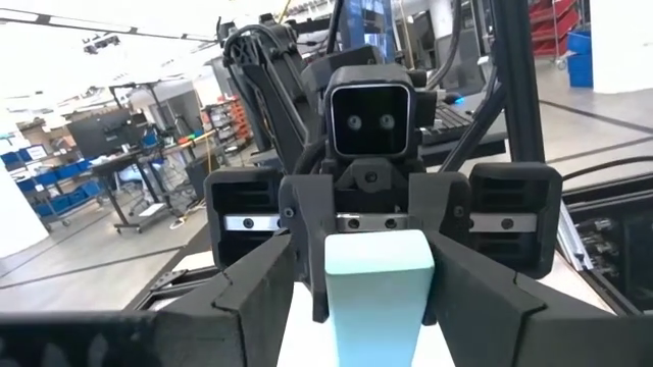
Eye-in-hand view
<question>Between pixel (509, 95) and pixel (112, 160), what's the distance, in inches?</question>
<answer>177.2 in</answer>
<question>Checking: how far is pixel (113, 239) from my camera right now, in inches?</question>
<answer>161.1 in</answer>
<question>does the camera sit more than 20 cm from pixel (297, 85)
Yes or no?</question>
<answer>yes</answer>
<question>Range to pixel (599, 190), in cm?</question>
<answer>51.7 cm</answer>
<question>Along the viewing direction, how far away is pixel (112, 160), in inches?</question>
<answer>154.6 in</answer>
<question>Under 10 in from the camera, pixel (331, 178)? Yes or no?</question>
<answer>yes</answer>
